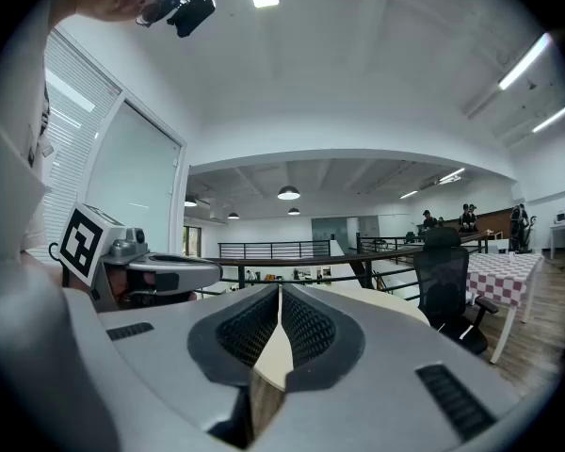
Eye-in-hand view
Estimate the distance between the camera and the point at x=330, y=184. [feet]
About 20.3 feet.
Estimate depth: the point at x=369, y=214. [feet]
Roughly 20.7 feet.
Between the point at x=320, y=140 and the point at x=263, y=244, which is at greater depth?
Farther: the point at x=263, y=244
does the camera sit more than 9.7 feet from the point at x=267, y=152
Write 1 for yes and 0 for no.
0
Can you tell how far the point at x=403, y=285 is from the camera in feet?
Its depth is about 4.2 feet.
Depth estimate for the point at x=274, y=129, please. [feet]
Depth: 5.0 feet.
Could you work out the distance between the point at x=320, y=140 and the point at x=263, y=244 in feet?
Looks like 20.9 feet.
